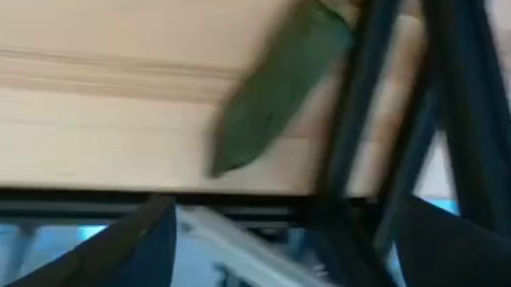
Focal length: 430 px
Q1. Along the approach direction, how far is the green bean pod at (277, 87) past the fingertips (centimetres)? Roughly is fine. Digits only.
A1. 15

